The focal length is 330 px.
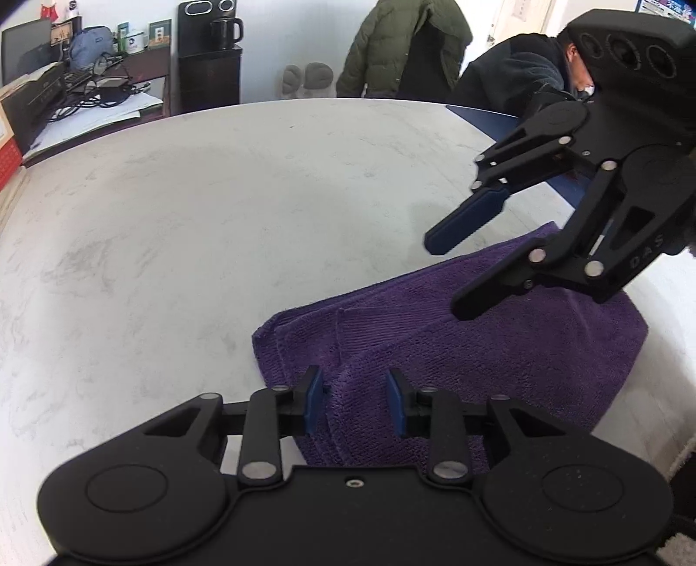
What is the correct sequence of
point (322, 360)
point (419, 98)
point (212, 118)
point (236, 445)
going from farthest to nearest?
point (419, 98) → point (212, 118) → point (322, 360) → point (236, 445)

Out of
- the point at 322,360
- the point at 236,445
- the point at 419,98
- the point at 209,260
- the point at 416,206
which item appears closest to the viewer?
the point at 236,445

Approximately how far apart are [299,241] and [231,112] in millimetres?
284

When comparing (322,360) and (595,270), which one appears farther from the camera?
(322,360)

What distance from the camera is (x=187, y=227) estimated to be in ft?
0.726

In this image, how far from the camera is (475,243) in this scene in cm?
26.6

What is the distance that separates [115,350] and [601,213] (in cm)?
26.1

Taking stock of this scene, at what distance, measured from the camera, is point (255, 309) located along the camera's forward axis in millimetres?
189

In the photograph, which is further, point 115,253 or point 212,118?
point 212,118

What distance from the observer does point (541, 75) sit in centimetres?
58.5

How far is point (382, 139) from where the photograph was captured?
36.5 cm

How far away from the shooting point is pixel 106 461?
48 mm

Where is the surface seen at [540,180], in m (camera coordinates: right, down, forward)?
(0.104, -0.067, 0.153)

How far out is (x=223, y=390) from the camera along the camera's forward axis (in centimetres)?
15.5

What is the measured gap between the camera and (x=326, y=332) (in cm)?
18.0

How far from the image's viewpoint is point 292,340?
169 millimetres

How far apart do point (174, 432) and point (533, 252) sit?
0.474ft

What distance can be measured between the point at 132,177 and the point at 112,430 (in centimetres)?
24.8

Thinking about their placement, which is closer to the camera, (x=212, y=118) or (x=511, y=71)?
(x=212, y=118)

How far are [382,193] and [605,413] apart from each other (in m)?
0.268

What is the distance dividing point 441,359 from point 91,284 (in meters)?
0.243

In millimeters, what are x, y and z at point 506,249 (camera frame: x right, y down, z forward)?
(133, -44, 264)

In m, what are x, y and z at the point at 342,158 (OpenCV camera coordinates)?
(-0.014, -0.146, 0.316)
